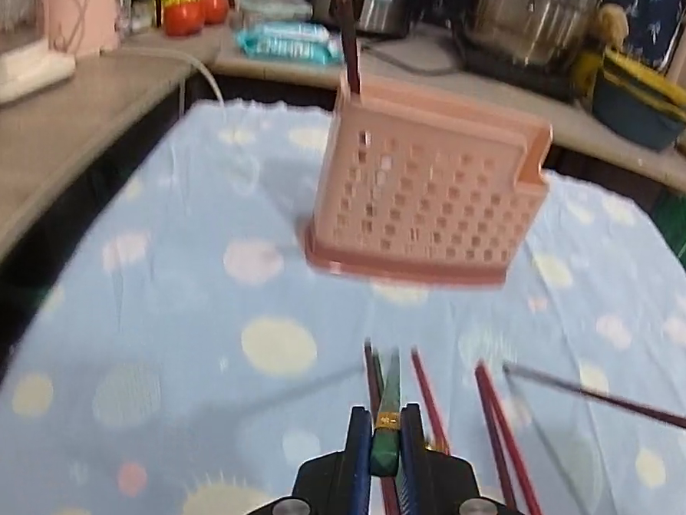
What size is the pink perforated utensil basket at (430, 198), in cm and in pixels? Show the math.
True span ≈ 16.0 cm
Edge pixels: (410, 281), (453, 94)
Span in the image = √((453 − 410)² + (281 − 94)²) = 192 px
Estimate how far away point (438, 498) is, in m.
0.080
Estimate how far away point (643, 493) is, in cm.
29.3
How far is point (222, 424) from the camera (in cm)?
26.6
